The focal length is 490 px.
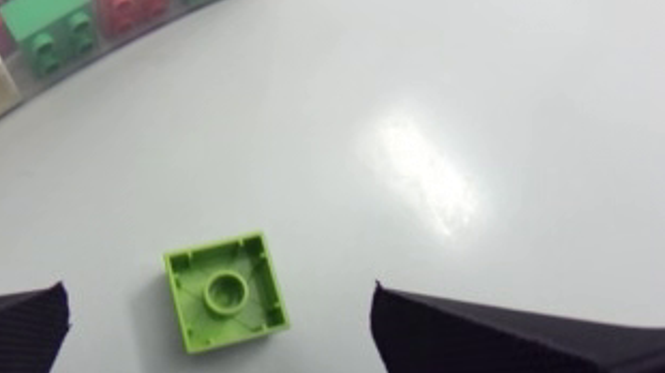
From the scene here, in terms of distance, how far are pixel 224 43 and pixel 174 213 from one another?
3.03 inches

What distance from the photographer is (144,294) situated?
153mm

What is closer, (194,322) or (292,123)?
(194,322)

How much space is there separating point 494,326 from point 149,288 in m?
0.12

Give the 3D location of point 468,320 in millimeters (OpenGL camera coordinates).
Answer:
(23, -22, -77)

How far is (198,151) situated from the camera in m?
0.17

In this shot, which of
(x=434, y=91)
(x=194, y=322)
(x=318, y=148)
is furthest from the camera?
(x=434, y=91)

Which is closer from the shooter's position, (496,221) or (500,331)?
(500,331)

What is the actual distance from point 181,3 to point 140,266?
10.8cm

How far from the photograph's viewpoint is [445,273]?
18.5 cm

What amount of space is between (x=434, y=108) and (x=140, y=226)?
133 millimetres

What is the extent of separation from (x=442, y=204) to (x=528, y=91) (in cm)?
8.7

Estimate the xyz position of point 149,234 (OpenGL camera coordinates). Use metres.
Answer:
(-0.063, -0.017, -0.160)

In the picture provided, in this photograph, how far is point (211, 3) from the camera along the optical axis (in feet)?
0.66

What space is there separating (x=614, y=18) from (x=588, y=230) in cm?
17.1

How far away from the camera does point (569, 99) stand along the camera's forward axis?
239mm

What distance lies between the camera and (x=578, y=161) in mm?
226

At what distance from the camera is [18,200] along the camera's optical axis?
15.0 cm

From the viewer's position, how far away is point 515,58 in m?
0.24

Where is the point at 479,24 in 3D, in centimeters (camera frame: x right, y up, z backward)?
(8.1, 8.3, -24.0)

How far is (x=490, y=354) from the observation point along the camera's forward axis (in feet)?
0.23

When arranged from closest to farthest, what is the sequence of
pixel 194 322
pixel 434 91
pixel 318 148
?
pixel 194 322, pixel 318 148, pixel 434 91

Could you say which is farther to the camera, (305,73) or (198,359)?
(305,73)
